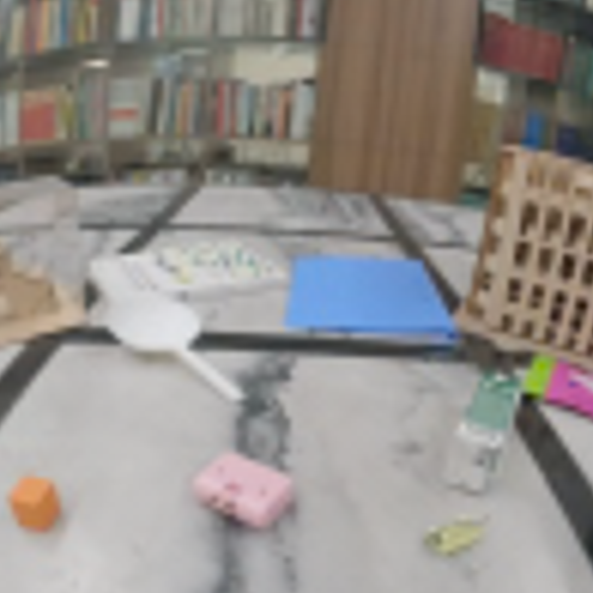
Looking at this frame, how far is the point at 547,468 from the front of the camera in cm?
44.5

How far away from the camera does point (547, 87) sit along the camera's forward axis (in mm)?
2317

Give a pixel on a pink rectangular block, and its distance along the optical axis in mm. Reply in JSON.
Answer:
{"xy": [245, 493], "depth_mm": 370}

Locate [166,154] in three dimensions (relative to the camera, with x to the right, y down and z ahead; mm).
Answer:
(-648, -727, 2534)

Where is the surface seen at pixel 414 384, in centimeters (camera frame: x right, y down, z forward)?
(13.5, 9.8, 58.9)

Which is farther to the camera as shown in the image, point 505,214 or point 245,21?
point 245,21

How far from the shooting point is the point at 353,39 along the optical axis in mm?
2177

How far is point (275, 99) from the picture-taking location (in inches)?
89.72

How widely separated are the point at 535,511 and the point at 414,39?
7.403ft

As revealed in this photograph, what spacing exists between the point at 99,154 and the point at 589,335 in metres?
2.258

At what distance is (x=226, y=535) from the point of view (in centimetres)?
35.6

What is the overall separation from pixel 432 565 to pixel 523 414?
0.266 metres

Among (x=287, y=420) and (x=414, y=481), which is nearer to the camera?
(x=414, y=481)

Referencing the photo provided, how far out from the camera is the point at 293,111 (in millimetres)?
2291

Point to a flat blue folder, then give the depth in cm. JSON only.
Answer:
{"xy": [372, 293], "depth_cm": 82.9}

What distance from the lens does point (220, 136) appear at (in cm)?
233.8

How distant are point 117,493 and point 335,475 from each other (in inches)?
7.24

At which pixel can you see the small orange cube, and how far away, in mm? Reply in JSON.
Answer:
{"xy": [33, 505], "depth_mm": 329}

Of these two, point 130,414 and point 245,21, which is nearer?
point 130,414

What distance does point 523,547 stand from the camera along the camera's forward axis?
13.78 inches
